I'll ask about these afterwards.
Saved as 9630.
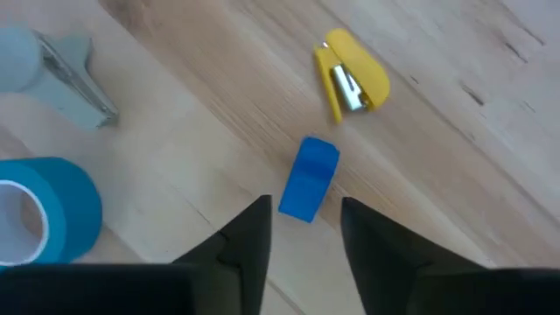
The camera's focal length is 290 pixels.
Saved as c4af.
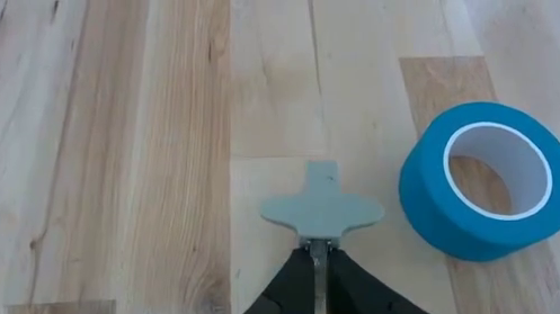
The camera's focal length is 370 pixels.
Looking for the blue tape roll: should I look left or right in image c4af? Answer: right
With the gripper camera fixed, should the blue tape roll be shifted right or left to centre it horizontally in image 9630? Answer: right
